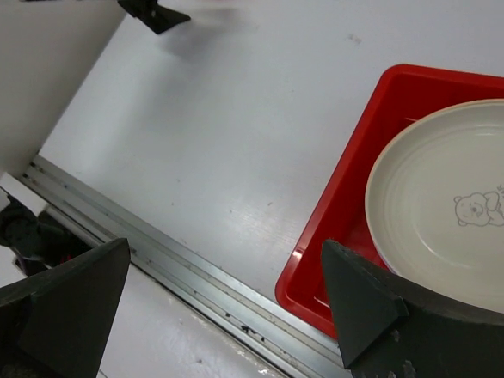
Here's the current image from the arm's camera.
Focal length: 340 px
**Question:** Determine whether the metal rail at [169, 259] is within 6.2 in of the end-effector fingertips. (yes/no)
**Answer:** No.

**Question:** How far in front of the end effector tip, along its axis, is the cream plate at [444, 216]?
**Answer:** 4.6 in.

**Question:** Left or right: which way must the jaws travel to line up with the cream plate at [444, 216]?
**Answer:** Right.

